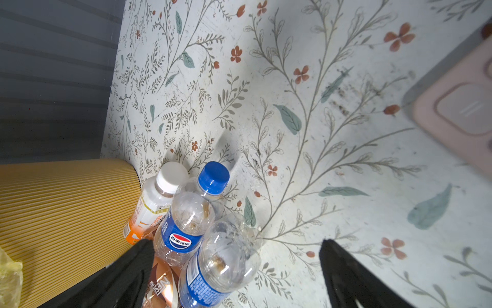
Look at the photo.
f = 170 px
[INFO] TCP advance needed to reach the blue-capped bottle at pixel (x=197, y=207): 7.9 cm
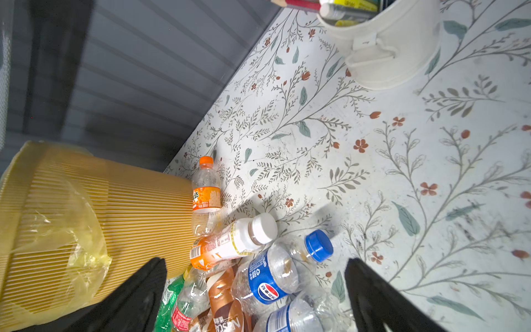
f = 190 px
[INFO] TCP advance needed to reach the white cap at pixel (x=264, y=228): 13.8 cm
